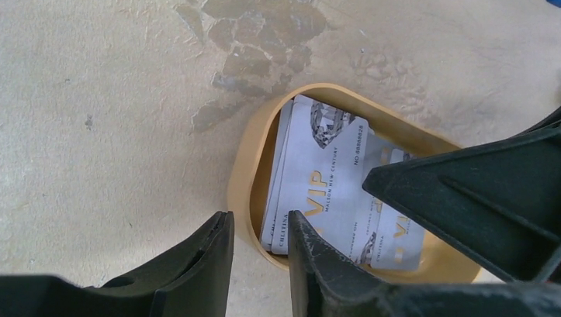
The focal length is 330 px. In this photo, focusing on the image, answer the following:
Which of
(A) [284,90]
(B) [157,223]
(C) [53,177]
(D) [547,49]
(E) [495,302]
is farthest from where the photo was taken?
(D) [547,49]

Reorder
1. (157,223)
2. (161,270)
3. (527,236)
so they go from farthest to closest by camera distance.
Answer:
(157,223) > (527,236) > (161,270)

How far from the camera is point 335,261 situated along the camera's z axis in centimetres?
8.8

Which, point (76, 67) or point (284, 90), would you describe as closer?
point (76, 67)

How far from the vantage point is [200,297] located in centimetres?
7.8

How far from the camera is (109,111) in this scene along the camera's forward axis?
0.171 meters

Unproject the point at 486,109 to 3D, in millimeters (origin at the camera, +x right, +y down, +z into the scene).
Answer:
(184, -44, 299)

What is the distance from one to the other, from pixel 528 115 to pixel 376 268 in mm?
238

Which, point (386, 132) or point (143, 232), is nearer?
point (143, 232)

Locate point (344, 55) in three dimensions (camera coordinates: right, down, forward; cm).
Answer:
(4.5, -7.2, 23.2)

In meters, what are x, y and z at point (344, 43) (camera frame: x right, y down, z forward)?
(0.045, -0.080, 0.232)

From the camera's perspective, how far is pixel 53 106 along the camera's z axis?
0.160m

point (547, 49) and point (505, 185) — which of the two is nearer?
point (505, 185)

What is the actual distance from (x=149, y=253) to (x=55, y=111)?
0.087 metres

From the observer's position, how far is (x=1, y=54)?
151 mm

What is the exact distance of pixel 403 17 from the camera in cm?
25.5

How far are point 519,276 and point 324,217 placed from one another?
0.315 feet

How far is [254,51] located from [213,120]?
0.050m

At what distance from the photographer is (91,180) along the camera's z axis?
16.8cm

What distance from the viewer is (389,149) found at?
0.216 m

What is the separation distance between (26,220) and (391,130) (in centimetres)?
20.4

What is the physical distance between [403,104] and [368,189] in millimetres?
114

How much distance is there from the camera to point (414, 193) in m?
0.159
